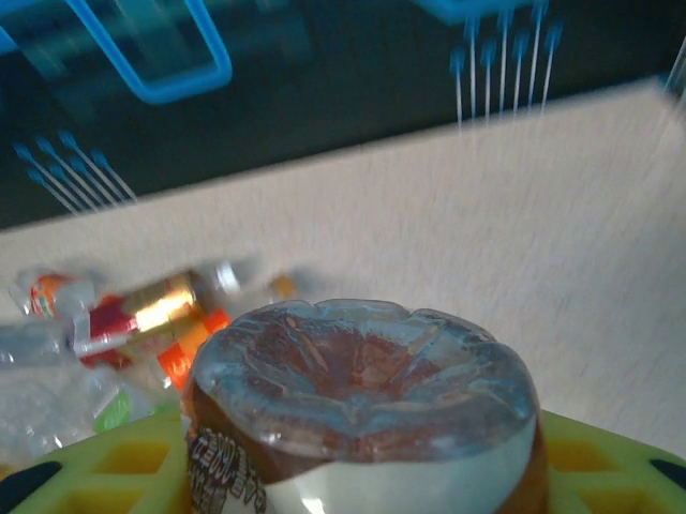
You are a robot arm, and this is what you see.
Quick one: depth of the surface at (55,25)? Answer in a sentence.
Relative to the camera, the surface at (55,25) sits at a depth of 45.0cm.
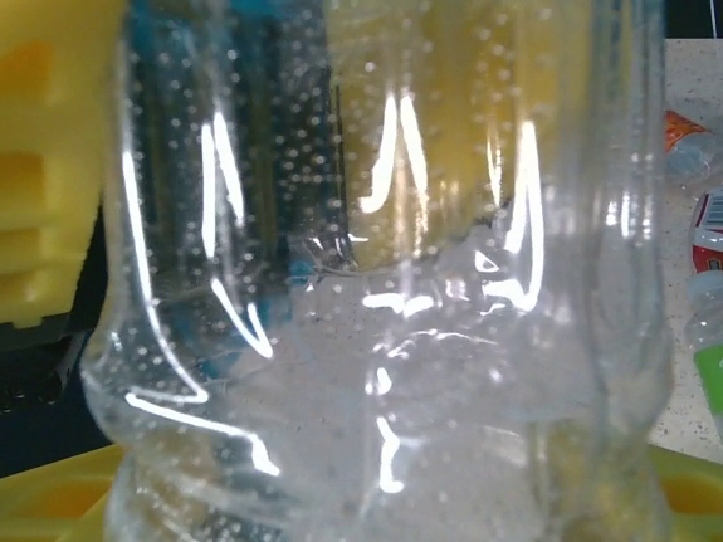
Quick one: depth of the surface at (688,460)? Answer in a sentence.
Relative to the camera, the surface at (688,460) sits at a depth of 7.3cm.
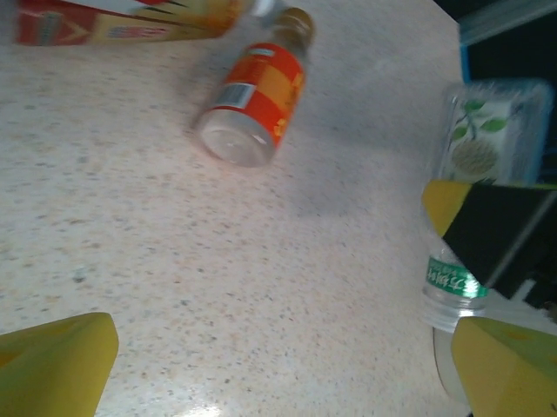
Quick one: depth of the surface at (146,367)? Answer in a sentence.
Relative to the camera, the surface at (146,367) sits at a depth of 22.4cm.
